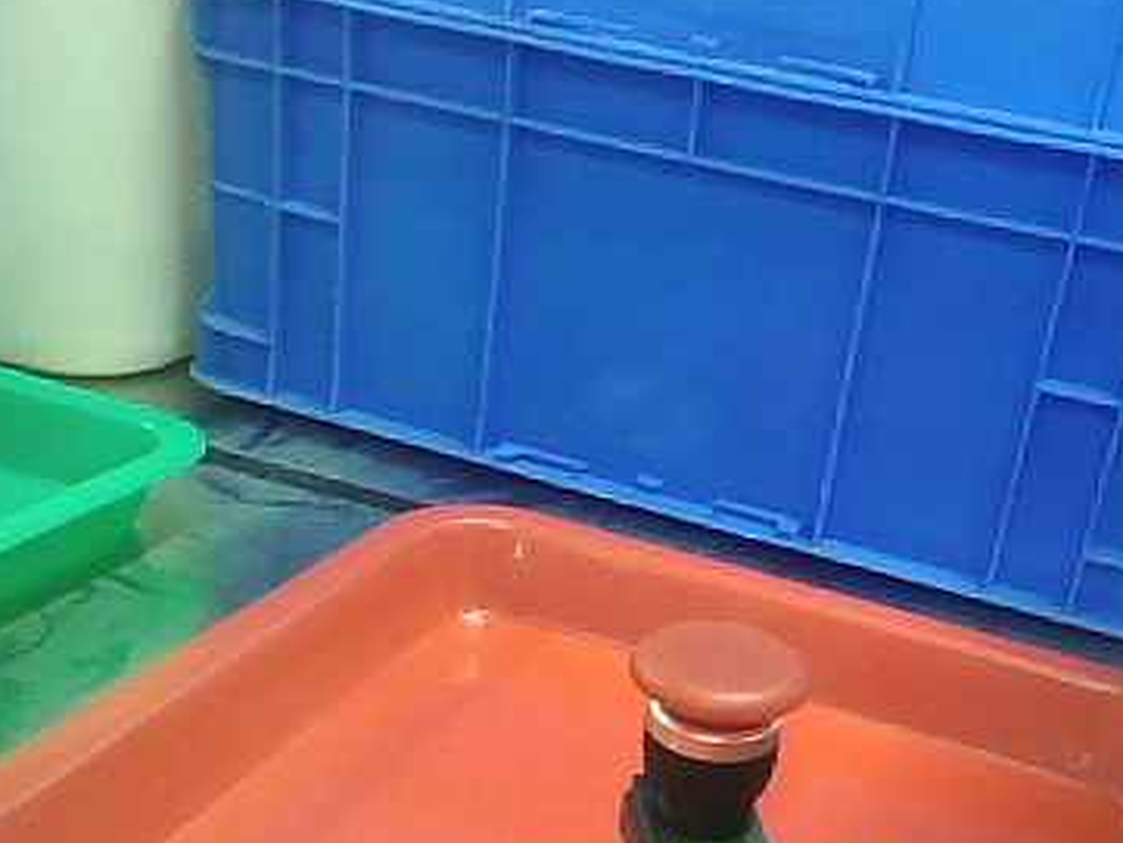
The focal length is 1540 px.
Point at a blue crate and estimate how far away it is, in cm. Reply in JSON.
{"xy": [978, 362], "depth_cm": 51.9}
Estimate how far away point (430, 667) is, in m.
0.455
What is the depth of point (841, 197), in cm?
51.5
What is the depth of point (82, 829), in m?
0.339
